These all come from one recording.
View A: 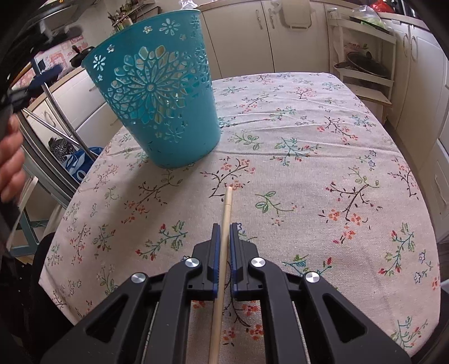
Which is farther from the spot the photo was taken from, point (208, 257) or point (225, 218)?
Point (225, 218)
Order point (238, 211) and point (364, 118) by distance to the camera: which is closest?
Point (238, 211)
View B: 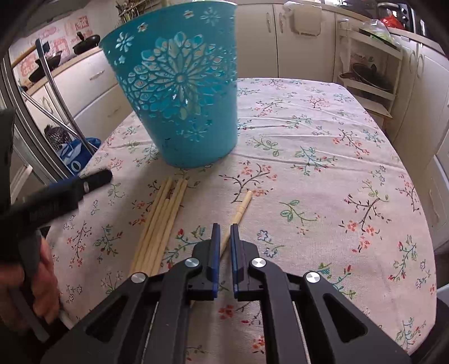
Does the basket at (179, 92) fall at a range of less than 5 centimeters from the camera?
No
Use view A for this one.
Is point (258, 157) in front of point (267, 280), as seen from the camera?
No
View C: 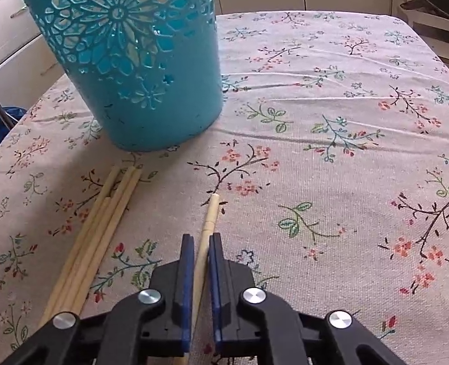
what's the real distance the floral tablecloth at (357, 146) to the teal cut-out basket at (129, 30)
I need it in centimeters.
14.8 centimeters
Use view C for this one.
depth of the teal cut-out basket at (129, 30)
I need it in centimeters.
11.8 centimeters
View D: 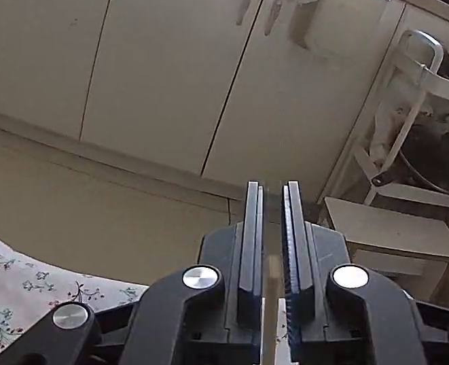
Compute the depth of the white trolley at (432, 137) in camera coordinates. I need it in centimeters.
106.5 centimeters
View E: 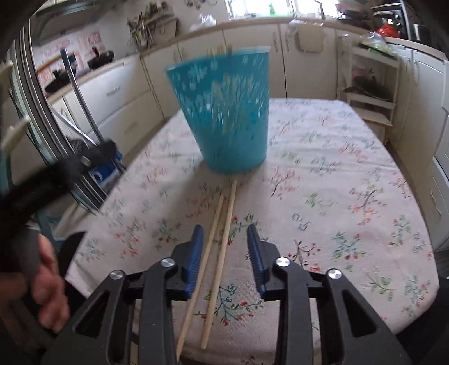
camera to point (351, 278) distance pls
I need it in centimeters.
11.0 centimeters
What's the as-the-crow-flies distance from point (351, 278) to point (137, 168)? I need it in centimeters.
36.6 centimeters
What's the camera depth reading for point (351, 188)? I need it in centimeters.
18.0 centimeters
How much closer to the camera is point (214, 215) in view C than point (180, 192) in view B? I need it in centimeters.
2.4 centimeters
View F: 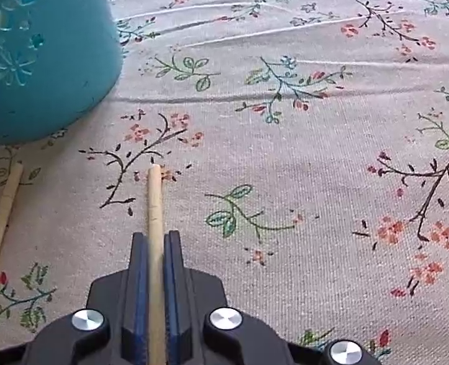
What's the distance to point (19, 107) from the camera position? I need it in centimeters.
15.5 centimeters
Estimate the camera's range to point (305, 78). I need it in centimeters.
17.4 centimeters
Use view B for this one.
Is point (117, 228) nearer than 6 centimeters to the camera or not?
No
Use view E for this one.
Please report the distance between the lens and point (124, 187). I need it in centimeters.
26.8 centimeters
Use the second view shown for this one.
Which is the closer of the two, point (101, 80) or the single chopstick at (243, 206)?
The single chopstick at (243, 206)
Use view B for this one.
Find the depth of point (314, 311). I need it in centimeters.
4.4 centimeters
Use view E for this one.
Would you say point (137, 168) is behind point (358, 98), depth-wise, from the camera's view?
No
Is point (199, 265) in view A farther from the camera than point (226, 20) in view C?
No
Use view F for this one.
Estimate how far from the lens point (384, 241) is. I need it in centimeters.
12.2 centimeters
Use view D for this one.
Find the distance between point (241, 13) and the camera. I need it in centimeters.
97.4 centimeters
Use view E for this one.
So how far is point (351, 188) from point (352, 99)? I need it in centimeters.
88.8 centimeters
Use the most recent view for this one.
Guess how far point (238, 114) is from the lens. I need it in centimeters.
16.6 centimeters
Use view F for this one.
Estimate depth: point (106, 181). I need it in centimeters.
15.4 centimeters
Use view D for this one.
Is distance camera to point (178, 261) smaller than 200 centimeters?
Yes
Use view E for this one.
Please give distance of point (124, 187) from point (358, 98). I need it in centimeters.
110.4 centimeters
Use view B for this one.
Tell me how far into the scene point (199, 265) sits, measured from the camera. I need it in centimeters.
7.4 centimeters
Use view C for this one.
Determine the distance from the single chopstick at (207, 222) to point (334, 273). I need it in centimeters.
6.8 centimeters
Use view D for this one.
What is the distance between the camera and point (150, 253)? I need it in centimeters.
103.8 centimeters
